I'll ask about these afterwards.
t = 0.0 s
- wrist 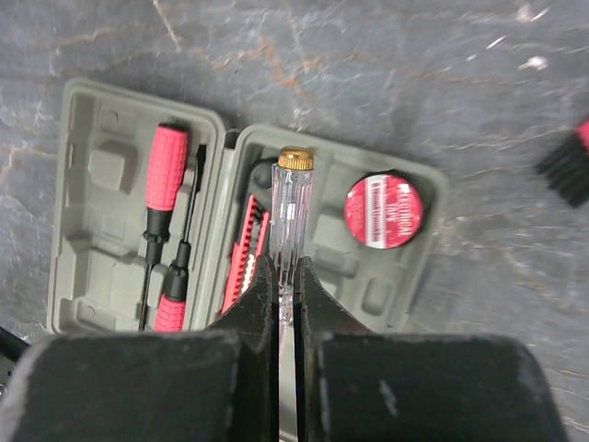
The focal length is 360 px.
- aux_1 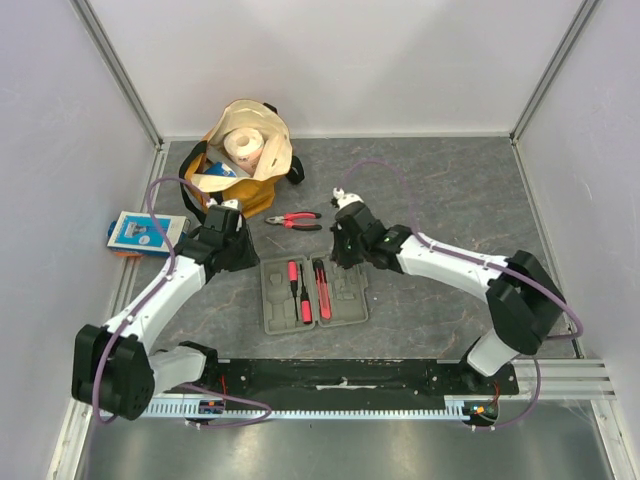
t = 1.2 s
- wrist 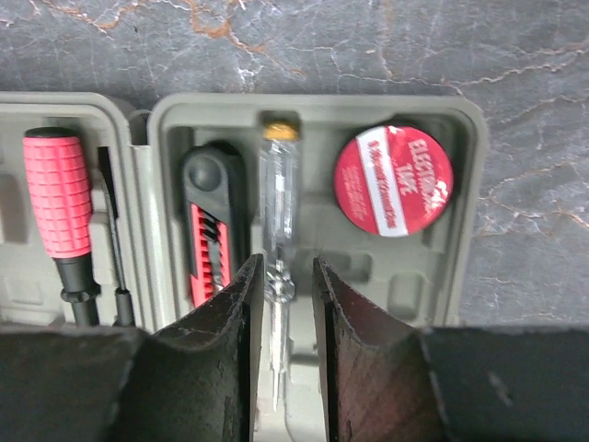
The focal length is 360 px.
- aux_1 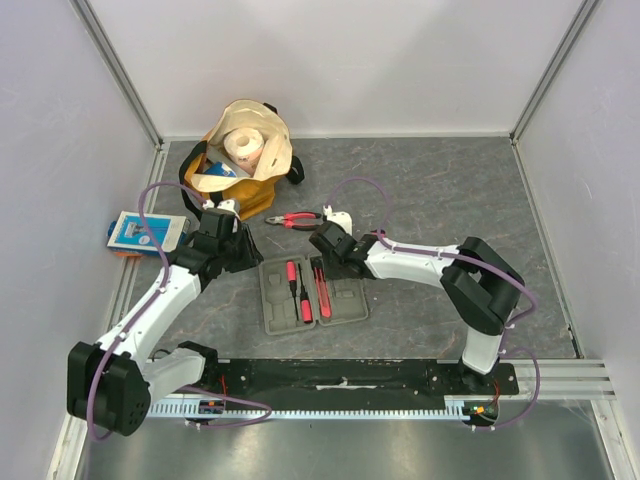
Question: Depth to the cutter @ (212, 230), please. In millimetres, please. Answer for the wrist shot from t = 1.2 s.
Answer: 148 mm.

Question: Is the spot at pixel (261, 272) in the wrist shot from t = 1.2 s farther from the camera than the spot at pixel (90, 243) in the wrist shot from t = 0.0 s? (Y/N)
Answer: N.

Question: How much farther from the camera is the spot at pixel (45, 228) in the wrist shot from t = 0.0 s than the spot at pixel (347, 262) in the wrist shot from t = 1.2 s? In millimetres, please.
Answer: 142 mm.

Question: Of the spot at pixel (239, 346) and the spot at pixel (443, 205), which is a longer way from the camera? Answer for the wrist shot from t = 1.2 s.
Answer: The spot at pixel (443, 205).

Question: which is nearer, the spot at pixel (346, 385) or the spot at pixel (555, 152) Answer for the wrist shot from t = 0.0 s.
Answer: The spot at pixel (346, 385).

